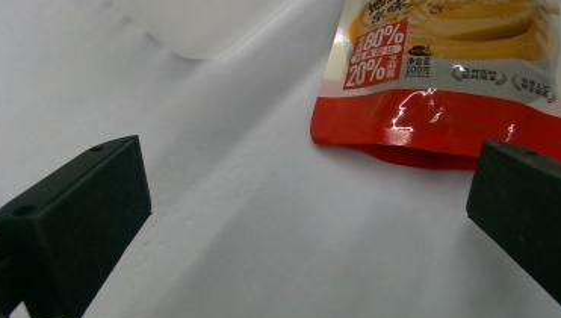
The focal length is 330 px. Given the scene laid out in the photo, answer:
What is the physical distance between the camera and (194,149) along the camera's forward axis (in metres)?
0.14

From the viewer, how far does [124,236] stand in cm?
8.0

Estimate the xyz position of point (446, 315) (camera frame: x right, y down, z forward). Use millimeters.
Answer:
(51, 48, 100)

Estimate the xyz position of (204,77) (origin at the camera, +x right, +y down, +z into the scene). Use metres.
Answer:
(-0.037, -0.040, 0.162)

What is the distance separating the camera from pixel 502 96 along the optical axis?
10.8 centimetres

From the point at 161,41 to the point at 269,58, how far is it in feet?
0.18

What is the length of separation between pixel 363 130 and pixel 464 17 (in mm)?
60

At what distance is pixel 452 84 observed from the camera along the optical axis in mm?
112

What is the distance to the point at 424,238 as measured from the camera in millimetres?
111

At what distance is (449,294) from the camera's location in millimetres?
103

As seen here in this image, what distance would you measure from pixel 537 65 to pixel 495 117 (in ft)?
0.10

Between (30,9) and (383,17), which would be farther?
(30,9)

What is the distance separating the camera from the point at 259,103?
0.489 ft

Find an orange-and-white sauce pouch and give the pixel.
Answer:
[448, 65]

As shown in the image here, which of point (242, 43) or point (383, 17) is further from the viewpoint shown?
point (242, 43)

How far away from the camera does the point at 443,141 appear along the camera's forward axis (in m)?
0.11

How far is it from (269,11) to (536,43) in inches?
4.53
